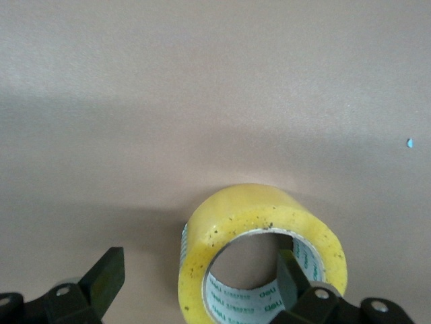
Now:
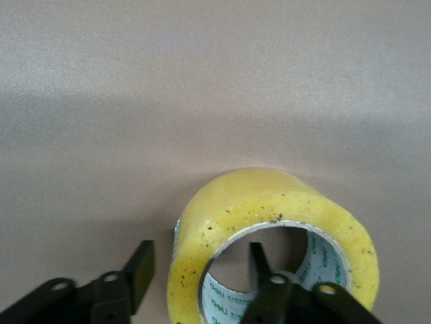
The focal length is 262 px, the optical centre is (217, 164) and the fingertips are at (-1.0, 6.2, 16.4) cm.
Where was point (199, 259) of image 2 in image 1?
[206, 256]
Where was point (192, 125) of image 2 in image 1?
[196, 138]
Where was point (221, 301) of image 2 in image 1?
[218, 294]
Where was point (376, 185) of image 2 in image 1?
[351, 202]
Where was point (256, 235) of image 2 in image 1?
[251, 239]
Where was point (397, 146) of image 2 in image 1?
[370, 171]
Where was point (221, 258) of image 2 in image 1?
[219, 258]
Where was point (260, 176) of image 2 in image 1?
[256, 191]
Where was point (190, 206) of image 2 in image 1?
[198, 213]
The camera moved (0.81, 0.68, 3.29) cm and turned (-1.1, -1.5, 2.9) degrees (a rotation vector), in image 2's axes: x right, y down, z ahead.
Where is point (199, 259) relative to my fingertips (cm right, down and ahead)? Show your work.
Same point in image 1: (206, 256)
Lens distortion: small
Corrected for the turn = (206, 256) rotated by (1.1, 1.5, -2.9) degrees = (217, 251)
Parallax in x = 217 - 199 = 18 px
Pixels from centre = 217 - 217 = 0 px
Depth = (focal length · move right - pixels from centre · move ahead) / parallax = (262 · 0.81 - 0 · 3.29) / 18 = (212.22 - 0) / 18 = 212.22 / 18 = 11.8 cm
Right of the camera = (x - centre x) · depth / focal length = (199 - 217) · 11.8 / 262 = -0.8 cm
Down from the camera = (y - centre y) · depth / focal length = (259 - 164) · 11.8 / 262 = 4.3 cm
From the fingertips = (right, down, depth) - fingertips = (-0.8, 4.3, 11.8) - (-1.0, 6.2, 16.4) = (0.2, -1.9, -4.6) cm
Between the fingers? no
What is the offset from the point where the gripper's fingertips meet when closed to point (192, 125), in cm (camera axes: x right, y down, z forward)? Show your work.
Same point in image 1: (196, 138)
Lens distortion: small
Corrected for the turn = (196, 138) rotated by (1.1, 1.5, -2.9) degrees = (201, 134)
Parallax in x = 201 - 192 = 9 px, too small to triangulate
Depth ≈ 15.6 cm
Right of the camera = (x - centre x) · depth / focal length = (192 - 217) · 15.6 / 262 = -1.5 cm
Down from the camera = (y - centre y) · depth / focal length = (125 - 164) · 15.6 / 262 = -2.3 cm
From the fingertips = (right, down, depth) - fingertips = (-1.5, -2.3, 15.6) - (-1.0, 6.2, 16.4) = (-0.5, -8.5, -0.8) cm
Between the fingers? no
